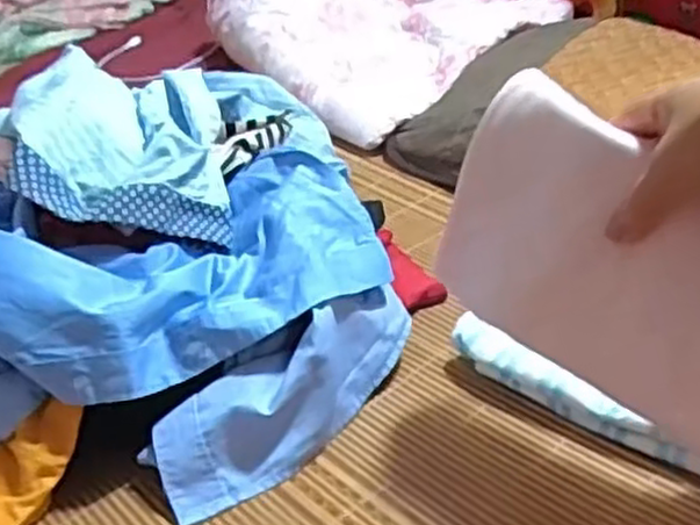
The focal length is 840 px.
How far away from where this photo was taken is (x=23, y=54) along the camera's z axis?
4.410 feet

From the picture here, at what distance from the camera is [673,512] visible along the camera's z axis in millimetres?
503

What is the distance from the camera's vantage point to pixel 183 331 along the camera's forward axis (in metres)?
0.60

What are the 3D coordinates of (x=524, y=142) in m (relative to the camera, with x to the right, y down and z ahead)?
(0.106, -0.073, 0.504)

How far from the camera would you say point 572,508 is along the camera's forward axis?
0.53 m

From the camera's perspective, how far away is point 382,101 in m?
1.02

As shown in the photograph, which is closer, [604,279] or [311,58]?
[604,279]

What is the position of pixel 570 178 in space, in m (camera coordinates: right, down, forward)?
(0.129, -0.049, 0.481)

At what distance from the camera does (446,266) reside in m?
0.58

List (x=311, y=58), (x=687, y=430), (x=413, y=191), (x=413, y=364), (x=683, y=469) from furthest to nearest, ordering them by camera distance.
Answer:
1. (x=311, y=58)
2. (x=413, y=191)
3. (x=413, y=364)
4. (x=683, y=469)
5. (x=687, y=430)

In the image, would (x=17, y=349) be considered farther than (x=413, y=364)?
No

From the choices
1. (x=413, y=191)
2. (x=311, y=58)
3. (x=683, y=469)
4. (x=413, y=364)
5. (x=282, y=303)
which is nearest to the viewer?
(x=683, y=469)

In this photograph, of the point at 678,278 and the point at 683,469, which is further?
the point at 683,469

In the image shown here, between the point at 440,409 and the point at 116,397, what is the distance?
0.765ft

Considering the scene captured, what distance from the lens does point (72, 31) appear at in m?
1.36

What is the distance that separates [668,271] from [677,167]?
65mm

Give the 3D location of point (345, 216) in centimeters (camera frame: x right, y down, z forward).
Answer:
(-0.3, -3.7, 66.7)

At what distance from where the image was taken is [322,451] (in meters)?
0.61

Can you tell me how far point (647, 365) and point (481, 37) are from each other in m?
0.67

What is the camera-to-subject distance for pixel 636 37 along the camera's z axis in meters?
0.94

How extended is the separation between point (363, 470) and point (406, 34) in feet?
2.33

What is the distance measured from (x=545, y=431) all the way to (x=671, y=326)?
0.555 feet

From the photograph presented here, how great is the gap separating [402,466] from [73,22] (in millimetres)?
1049
